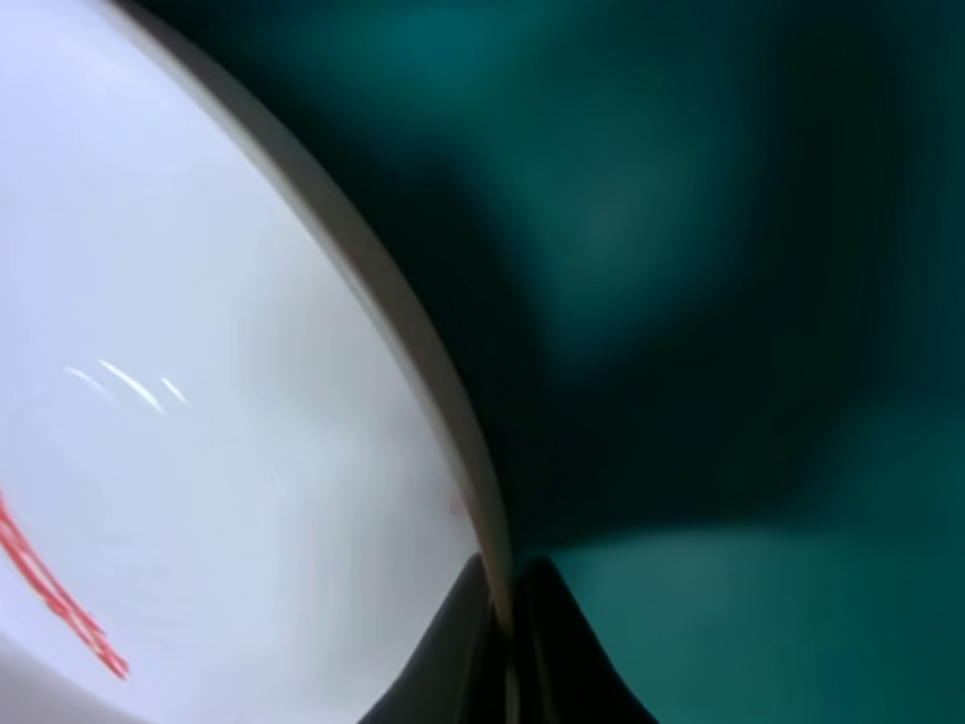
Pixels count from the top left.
Question: Determine whether the gripper is lined up with the plate at pixel (x=133, y=363) to a tolerance of 4 cm. True or false?
Answer: false

Question: From the tips of the fingers, how far forward along the approach axis is the plate at pixel (x=133, y=363), in centimeters? Number only.
Answer: 3

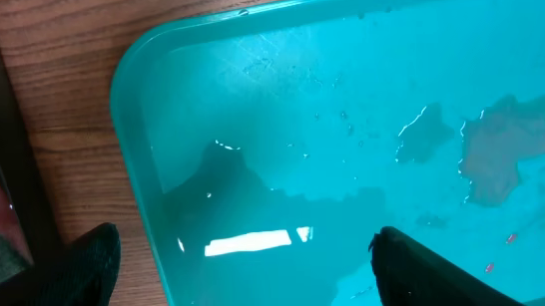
Question: From the tips of the fingers, how far forward along the approach axis is the black tray at pixel (x=13, y=147), in centimeters? Number only.
Answer: 8

